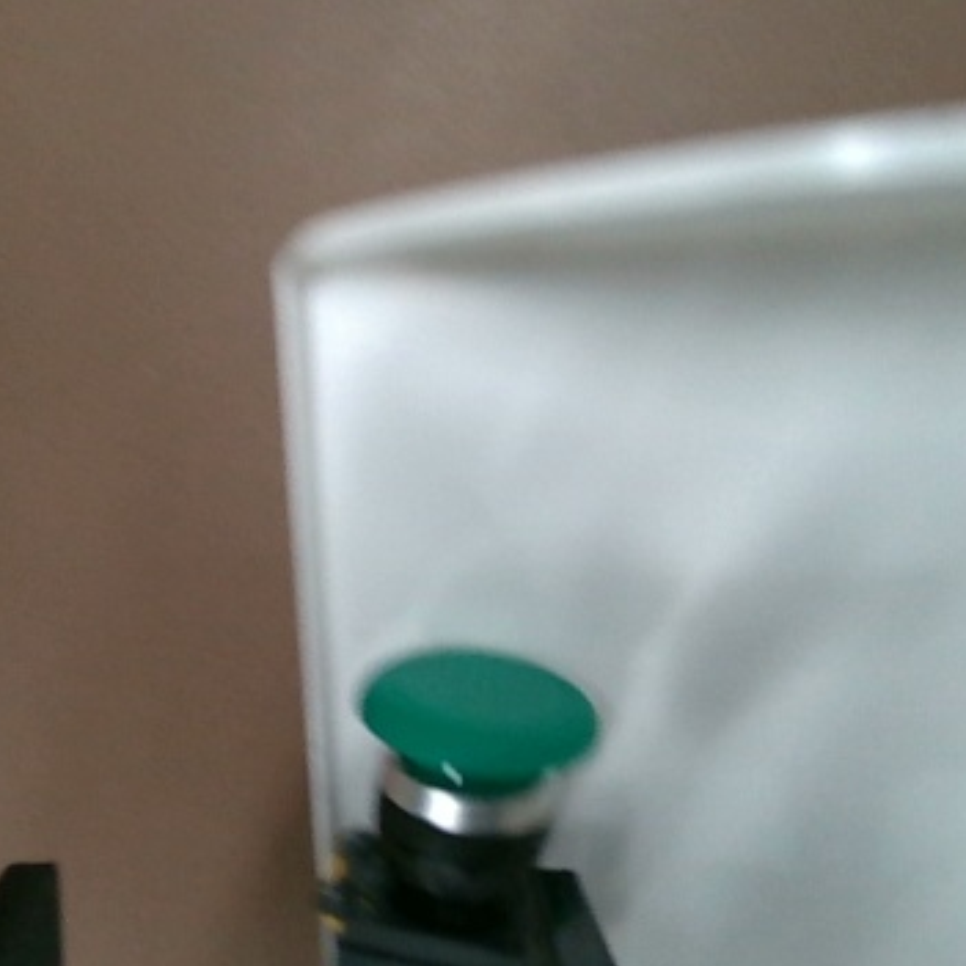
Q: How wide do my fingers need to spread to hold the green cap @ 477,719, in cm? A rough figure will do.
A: Approx. 4 cm.
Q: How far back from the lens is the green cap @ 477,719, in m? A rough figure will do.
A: Approx. 0.17 m.
